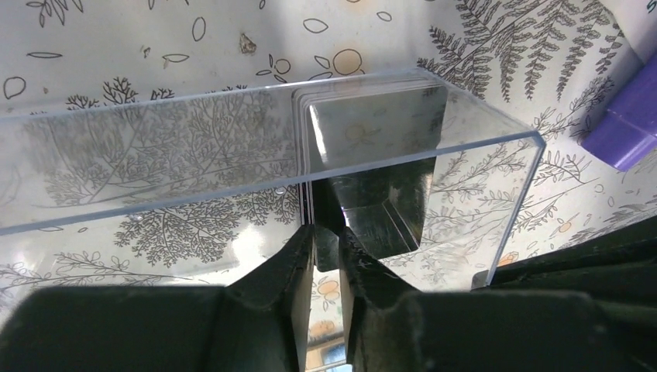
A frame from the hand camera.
Q: Tell me whether the jaws would still fall short of the purple marker once pushed 0.03 meters along their axis. Answer yes or no.
A: Yes
Q: Relative to my fingertips, how far to the side is the purple marker in meters?
A: Right by 0.145 meters
